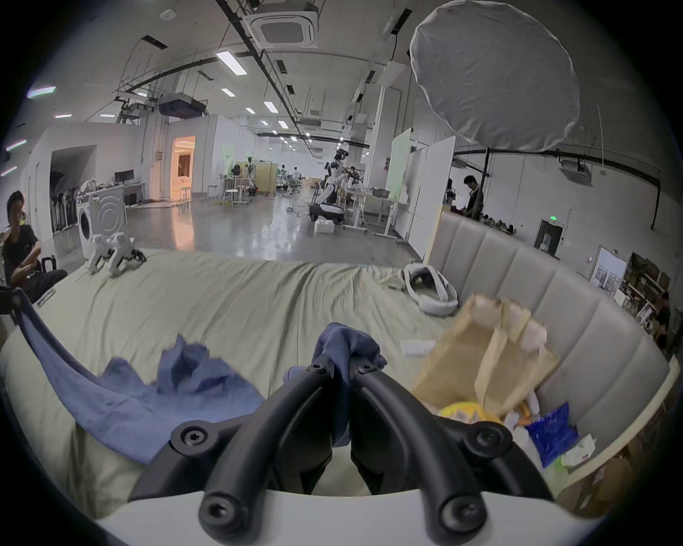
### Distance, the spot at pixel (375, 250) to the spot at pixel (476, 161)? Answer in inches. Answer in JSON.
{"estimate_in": 291}

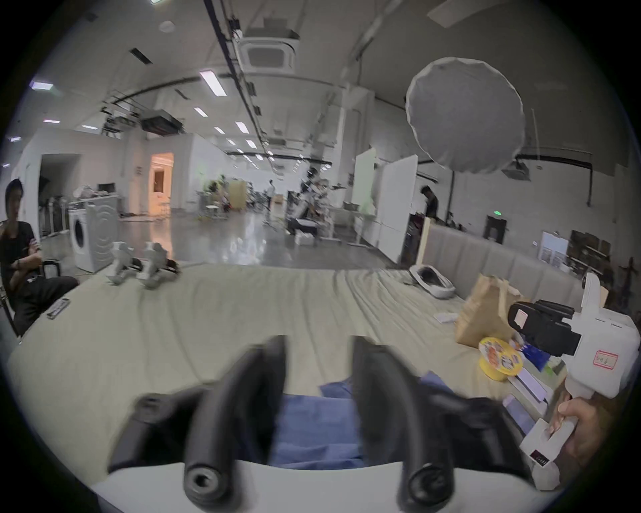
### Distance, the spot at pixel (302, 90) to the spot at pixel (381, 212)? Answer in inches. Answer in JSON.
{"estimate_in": 194}

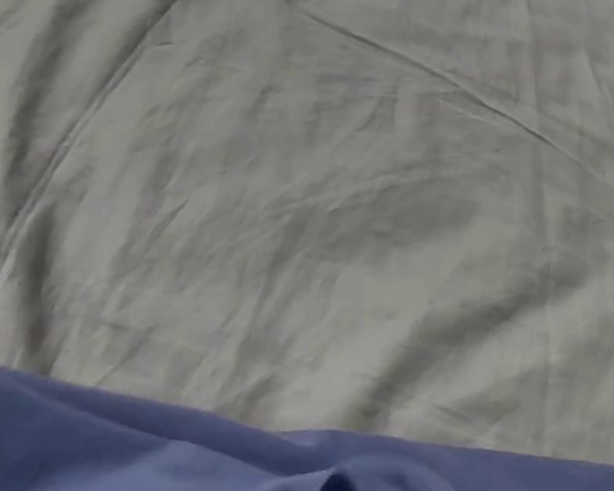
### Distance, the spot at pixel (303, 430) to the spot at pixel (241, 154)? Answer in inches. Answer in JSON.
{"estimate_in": 4}

